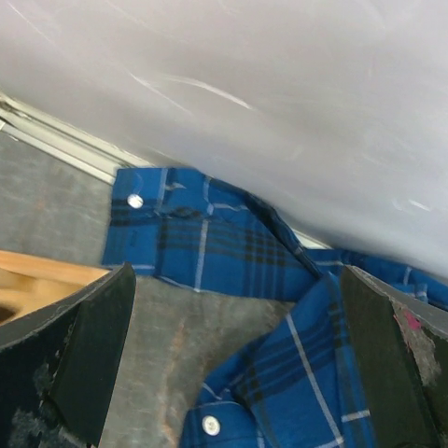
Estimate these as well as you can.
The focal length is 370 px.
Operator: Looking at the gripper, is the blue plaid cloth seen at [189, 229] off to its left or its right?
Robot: left
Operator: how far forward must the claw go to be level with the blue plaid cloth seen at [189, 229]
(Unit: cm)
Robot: 14.7 cm
